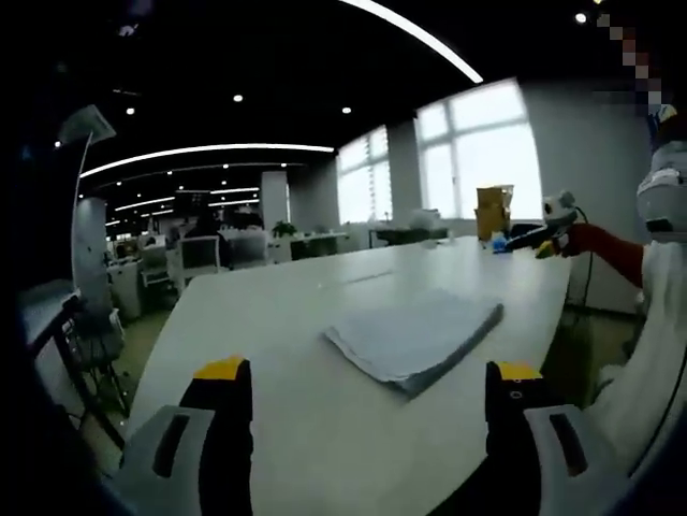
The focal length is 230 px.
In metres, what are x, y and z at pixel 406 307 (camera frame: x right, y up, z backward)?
(0.088, -0.103, -0.464)

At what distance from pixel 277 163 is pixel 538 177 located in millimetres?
5508

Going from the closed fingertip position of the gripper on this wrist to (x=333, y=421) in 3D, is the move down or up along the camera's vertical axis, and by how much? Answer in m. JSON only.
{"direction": "down", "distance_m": 0.107}

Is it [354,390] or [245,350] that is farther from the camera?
[245,350]

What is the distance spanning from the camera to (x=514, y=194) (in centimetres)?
208.9

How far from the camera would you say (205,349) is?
0.29 m

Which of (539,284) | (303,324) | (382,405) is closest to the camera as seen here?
(382,405)

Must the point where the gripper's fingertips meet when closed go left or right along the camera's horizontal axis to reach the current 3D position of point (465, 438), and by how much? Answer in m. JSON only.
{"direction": "right", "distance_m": 0.091}

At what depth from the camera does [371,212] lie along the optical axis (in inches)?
166.15

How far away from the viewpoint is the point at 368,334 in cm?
35.8

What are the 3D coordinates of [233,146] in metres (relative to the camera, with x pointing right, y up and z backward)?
(-2.353, 2.013, -3.201)

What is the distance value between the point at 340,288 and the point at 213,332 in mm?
377

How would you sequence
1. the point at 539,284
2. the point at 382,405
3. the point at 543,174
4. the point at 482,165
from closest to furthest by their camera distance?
the point at 382,405 < the point at 539,284 < the point at 543,174 < the point at 482,165

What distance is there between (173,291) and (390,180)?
12.750 ft

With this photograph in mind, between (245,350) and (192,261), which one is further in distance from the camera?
(192,261)

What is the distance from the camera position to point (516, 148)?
192.8 cm

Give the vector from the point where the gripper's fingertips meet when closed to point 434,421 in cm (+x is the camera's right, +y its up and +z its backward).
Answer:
(6.8, -10.3, -4.1)

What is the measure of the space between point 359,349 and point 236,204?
6820 millimetres

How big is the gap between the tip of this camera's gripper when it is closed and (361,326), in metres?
0.28

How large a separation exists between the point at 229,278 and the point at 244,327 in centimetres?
57.0

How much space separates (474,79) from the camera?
5.602 feet

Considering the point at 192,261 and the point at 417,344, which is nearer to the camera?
the point at 417,344

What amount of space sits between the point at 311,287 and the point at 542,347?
60.4 cm

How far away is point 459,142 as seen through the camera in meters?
2.54

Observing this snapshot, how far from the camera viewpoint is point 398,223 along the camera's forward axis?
362.8 centimetres

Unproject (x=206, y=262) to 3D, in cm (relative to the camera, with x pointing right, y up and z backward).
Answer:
(-158.9, -3.9, -187.7)

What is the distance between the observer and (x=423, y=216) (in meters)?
2.72
